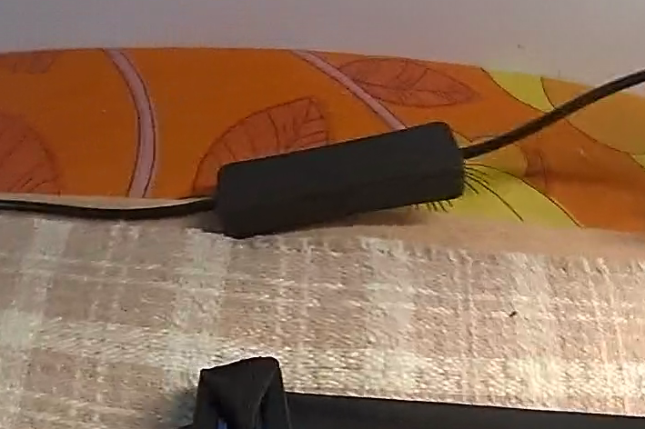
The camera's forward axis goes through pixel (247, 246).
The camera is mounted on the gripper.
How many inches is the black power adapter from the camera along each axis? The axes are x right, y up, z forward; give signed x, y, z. (1.2, 0.8, 7.0)
